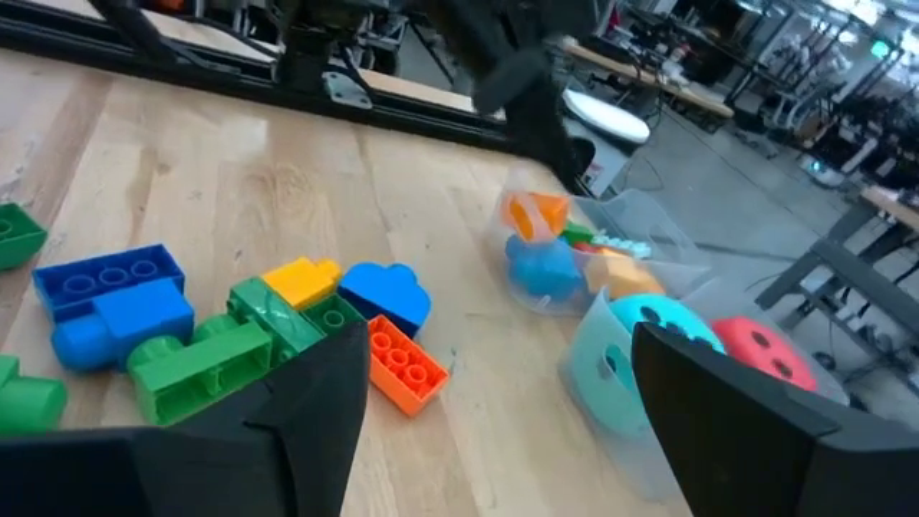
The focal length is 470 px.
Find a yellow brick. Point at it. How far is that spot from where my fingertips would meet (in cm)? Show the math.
Where the fingertips would meet: pixel (507, 339), depth ≈ 10.9 cm
Yellow brick: pixel (302, 280), depth ≈ 30.0 cm
Forward = object depth - fingertip depth = 30.0 - 10.9 = 19.1 cm
Right of the fingertips ≈ -11.4 cm
Down from the fingertips ≈ -0.6 cm
Total distance = √(forward² + right² + down²) = √(19.1² + (-11.4)² + (-0.6)²) = 22.3 cm
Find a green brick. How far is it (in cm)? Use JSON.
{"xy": [23, 236], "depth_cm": 25.9}
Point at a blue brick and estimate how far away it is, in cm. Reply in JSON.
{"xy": [72, 282], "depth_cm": 24.8}
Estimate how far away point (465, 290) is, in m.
0.41
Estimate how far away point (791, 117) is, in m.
4.73
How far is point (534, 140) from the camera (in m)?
0.35
